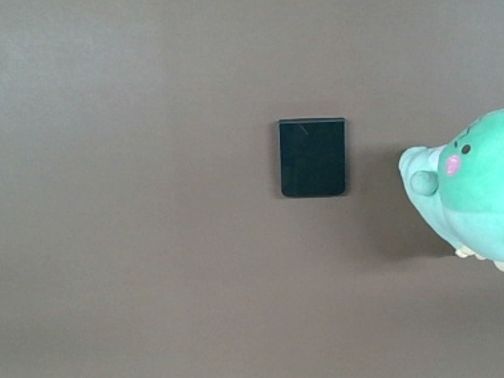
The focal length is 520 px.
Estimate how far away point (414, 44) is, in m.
0.545
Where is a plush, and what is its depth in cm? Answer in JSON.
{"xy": [494, 186], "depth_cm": 39.6}
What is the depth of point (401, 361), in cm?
61.3
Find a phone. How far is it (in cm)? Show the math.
Location: (312, 158)
Opposite edges: (312, 118), (314, 196)
Apparent size = √((314 - 312)² + (196 - 118)²) = 78 px
Actual size ≈ 8.6 cm
Depth = focal length × actual size / apparent size = 520 × 8.6 / 78 = 57.3 cm
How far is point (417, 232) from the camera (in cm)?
58.4
